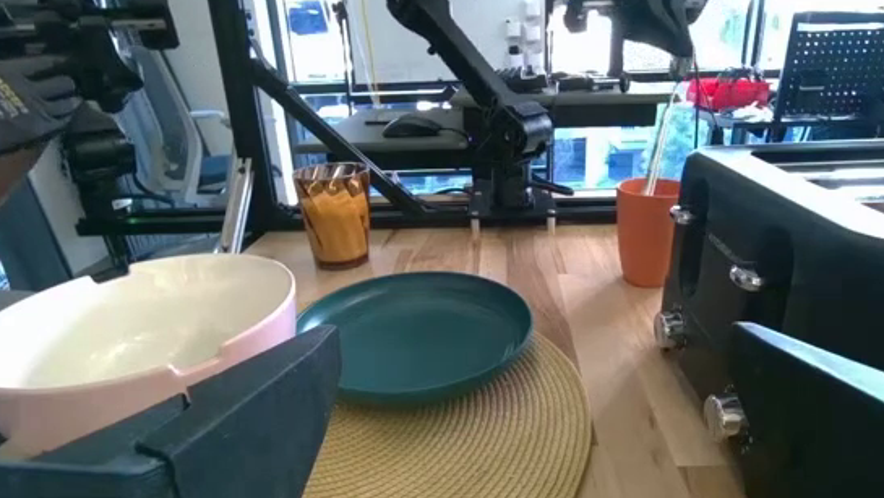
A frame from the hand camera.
the placemat at pixel [454, 472] relative to the jaws, all three axes please
(1) right by 3.2 cm, up by 17.7 cm, forward by 15.6 cm
(2) left by 3.2 cm, up by 17.7 cm, forward by 15.6 cm
(3) right by 3.2 cm, down by 17.7 cm, forward by 15.6 cm
(4) left by 3.2 cm, down by 17.7 cm, forward by 15.6 cm
-> (4) left by 3.2 cm, down by 17.7 cm, forward by 15.6 cm
remaining gripper advance to the dark teal plate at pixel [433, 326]?
(1) 32.7 cm
(2) 59.3 cm
-> (1) 32.7 cm
Looking down from my wrist, is the red cup off to my left?
(1) Yes
(2) No
-> (2) No
